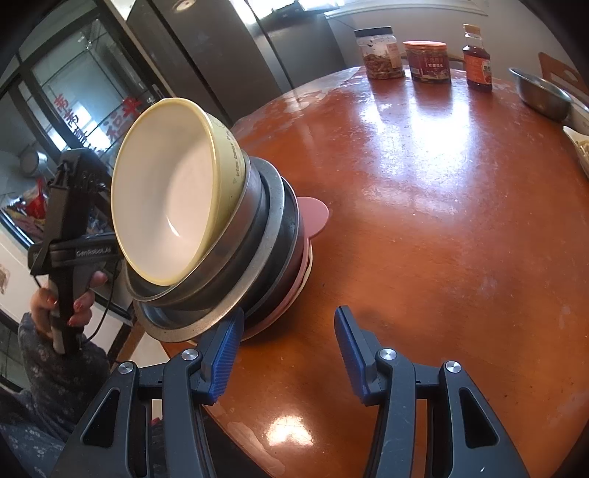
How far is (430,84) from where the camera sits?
1.019 ft

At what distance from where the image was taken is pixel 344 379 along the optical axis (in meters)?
0.12

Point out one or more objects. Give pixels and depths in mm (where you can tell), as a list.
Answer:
- yellow bowl (172, 191): 144 mm
- white dish (579, 146)

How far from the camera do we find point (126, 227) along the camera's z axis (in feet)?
0.44

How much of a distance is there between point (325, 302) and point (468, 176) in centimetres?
18.7

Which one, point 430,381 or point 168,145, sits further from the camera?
point 168,145

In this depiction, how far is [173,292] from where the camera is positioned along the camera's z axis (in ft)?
0.35

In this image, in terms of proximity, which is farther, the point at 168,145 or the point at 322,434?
the point at 168,145

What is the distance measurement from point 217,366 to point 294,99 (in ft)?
1.89

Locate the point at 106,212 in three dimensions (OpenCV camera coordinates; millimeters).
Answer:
(-1337, -283, 1228)

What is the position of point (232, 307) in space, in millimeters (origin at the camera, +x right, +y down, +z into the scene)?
(-30, 28, 109)

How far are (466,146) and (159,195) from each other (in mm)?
316

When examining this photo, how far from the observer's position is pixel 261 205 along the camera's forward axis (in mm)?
122

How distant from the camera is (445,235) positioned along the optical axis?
0.480ft

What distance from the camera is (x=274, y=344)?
15.3 cm

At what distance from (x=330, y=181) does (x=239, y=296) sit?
0.558ft

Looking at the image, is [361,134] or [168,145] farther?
[361,134]

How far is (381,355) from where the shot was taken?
0.07m
